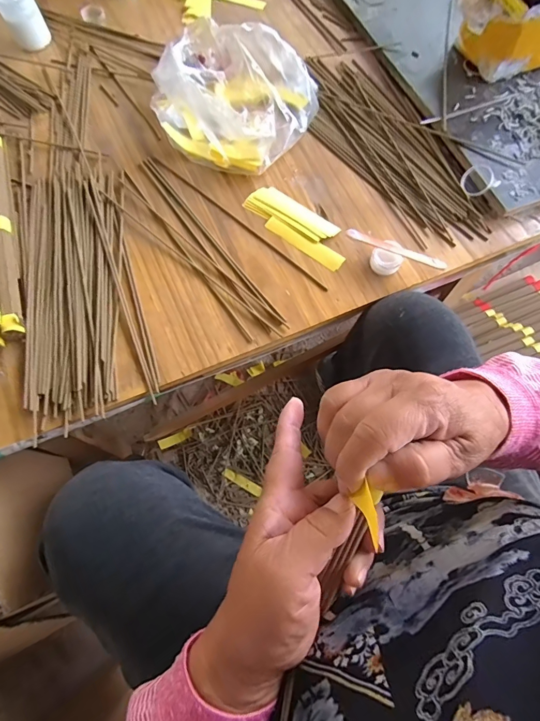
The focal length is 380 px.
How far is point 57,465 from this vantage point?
0.574 m

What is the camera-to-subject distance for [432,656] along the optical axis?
17.3 cm

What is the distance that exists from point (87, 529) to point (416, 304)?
15.99 inches

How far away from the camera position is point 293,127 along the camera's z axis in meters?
0.525

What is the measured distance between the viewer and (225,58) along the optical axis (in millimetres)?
569

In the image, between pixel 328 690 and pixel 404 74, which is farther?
pixel 404 74

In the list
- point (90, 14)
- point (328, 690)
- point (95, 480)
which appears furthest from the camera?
point (90, 14)

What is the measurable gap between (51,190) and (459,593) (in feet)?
1.993

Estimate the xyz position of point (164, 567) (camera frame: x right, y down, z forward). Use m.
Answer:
(-0.097, 0.190, 0.350)

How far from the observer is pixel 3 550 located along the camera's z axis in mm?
420

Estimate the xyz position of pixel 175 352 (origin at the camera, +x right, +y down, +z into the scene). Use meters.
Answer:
(-0.109, -0.009, 0.442)

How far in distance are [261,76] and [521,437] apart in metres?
0.546

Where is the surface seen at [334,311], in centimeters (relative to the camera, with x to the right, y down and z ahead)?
(7.8, -6.0, 46.2)

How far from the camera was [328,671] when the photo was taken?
0.191 meters

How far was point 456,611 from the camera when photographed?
18.3 centimetres

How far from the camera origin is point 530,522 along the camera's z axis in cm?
23.5

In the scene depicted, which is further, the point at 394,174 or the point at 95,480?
the point at 394,174

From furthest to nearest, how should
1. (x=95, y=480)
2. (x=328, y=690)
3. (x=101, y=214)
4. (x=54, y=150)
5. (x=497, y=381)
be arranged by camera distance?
1. (x=54, y=150)
2. (x=101, y=214)
3. (x=95, y=480)
4. (x=497, y=381)
5. (x=328, y=690)

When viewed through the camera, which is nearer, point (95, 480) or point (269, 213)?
point (95, 480)

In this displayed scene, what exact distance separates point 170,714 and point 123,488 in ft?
0.723

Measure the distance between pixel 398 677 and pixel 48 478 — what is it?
52.5cm

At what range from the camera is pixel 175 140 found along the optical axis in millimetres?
533

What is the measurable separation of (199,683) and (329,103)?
672 mm
